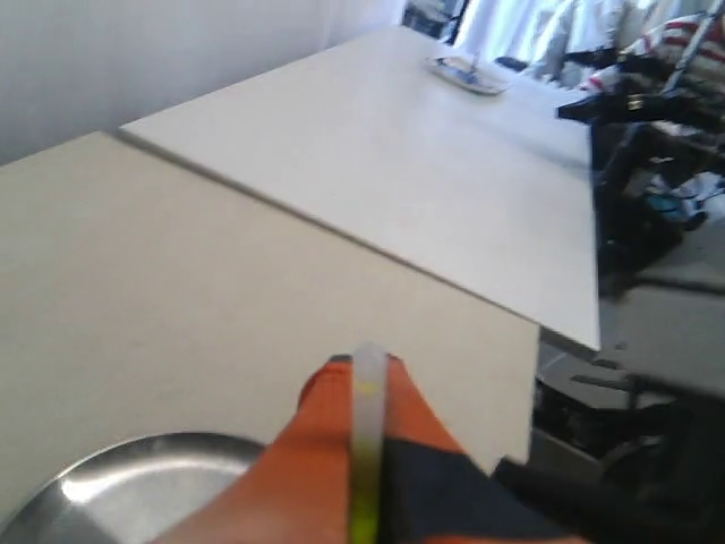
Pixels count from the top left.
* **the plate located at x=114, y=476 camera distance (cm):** 42
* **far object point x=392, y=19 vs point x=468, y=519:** point x=392, y=19
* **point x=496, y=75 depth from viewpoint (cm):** 181
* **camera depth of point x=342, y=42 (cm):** 174
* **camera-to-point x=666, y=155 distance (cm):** 116
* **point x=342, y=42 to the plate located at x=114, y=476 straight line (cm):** 156
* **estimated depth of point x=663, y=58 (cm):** 149
